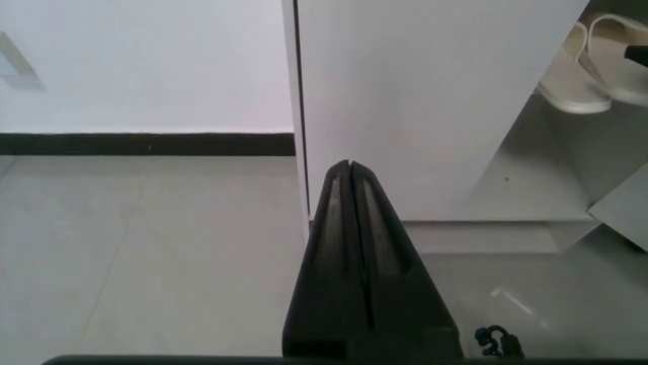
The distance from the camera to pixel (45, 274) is 56 centimetres.
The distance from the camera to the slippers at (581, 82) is 34 centimetres.
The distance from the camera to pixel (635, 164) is 41 centimetres.
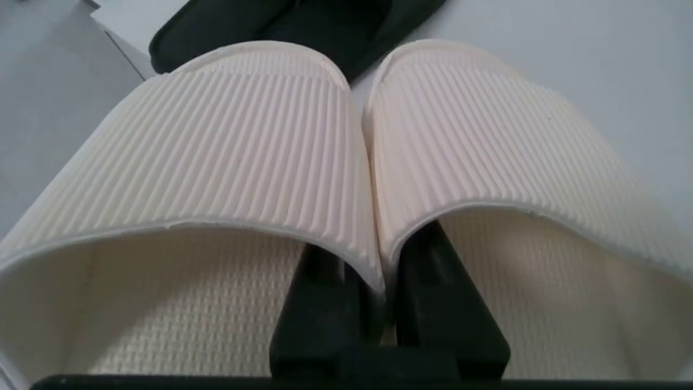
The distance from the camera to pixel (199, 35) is 32 centimetres.
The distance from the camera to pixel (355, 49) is 33 centimetres.
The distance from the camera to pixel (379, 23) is 35 centimetres.
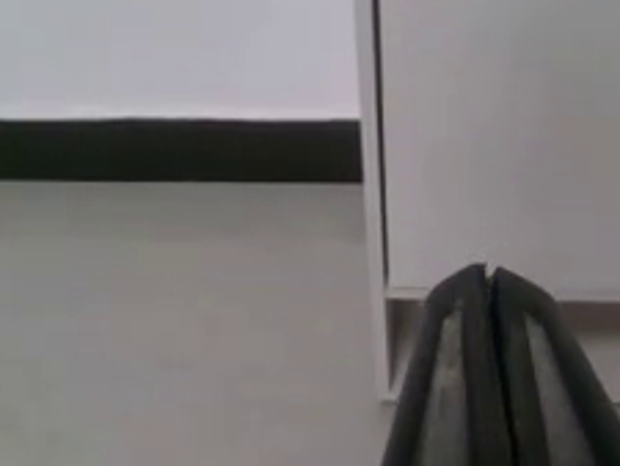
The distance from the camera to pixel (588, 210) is 49 centimetres.
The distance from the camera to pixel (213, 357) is 68 centimetres.
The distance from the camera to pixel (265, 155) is 77 centimetres.
